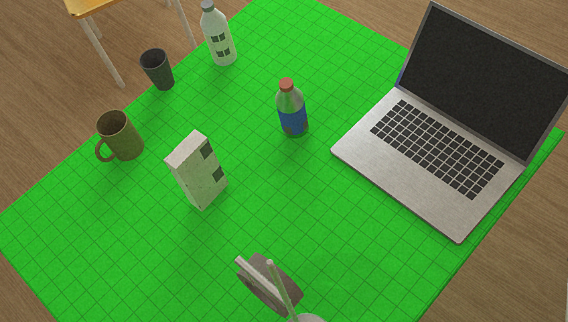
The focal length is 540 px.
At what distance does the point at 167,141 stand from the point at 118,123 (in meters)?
0.118

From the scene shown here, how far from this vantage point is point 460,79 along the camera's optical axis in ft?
3.720

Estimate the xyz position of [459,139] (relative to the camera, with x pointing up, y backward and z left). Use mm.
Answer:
(46, -1147, -372)

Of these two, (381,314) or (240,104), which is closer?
(381,314)

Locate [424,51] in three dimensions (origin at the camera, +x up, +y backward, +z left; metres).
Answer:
(0.237, -1.170, -0.305)

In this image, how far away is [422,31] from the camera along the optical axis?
1162mm

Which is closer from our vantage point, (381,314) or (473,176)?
(381,314)

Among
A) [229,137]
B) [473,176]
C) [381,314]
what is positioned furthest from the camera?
[229,137]

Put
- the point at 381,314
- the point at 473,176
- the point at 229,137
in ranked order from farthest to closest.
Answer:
1. the point at 229,137
2. the point at 473,176
3. the point at 381,314

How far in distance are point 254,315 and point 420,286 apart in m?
0.317

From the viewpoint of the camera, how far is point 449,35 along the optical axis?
1124mm

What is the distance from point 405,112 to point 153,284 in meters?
0.651

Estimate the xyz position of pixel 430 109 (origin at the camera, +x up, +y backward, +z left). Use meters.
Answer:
(0.114, -1.198, -0.324)

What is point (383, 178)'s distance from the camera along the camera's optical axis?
1.126 meters

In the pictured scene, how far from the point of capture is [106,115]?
121.5 cm

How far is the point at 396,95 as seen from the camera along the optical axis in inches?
48.45

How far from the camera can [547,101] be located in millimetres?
1030

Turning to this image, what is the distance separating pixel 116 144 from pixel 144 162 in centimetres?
8.1

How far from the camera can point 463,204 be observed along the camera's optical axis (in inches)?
42.14

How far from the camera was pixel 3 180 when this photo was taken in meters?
2.330

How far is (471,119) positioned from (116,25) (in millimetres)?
2118

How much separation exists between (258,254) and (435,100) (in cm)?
54.1
